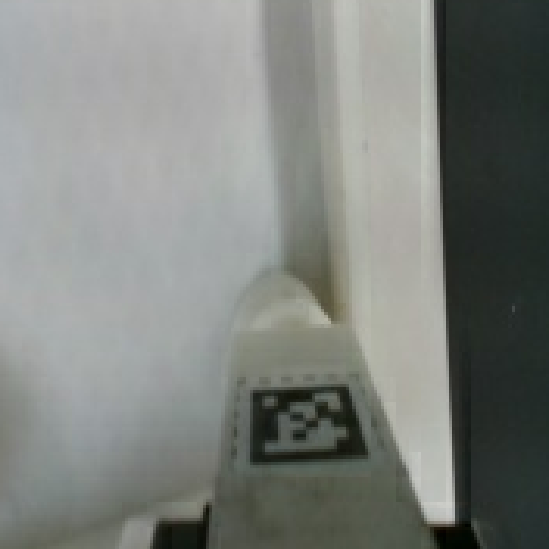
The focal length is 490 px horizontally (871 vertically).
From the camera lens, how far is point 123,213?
14.9 cm

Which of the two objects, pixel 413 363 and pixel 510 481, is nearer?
pixel 413 363

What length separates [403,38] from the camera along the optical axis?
130 millimetres

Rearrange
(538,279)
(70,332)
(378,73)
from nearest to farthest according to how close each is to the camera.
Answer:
(378,73)
(70,332)
(538,279)

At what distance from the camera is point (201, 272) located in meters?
0.15

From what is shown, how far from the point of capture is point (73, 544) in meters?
0.15

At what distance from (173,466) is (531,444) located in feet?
0.42

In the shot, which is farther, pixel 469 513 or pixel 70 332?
pixel 469 513

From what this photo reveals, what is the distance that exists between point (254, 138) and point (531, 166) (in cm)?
9.6

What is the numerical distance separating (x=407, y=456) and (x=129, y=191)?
93 millimetres

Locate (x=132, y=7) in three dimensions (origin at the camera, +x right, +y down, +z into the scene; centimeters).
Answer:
(-4.1, -4.4, 14.5)

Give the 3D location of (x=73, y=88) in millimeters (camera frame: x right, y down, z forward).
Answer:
(-58, -30, 145)

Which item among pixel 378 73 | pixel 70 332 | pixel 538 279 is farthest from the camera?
pixel 538 279

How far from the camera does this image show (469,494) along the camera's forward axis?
0.579 ft

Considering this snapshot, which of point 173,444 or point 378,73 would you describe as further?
point 173,444

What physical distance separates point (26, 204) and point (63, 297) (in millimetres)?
18

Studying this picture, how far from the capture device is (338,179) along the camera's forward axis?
13.5 cm

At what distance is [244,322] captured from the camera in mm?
143

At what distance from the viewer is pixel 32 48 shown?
0.14 meters

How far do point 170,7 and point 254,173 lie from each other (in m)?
0.04

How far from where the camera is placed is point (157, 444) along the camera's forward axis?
6.13 inches

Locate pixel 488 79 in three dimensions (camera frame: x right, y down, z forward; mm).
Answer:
(71, -36, 165)

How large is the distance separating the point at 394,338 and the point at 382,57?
0.04 m
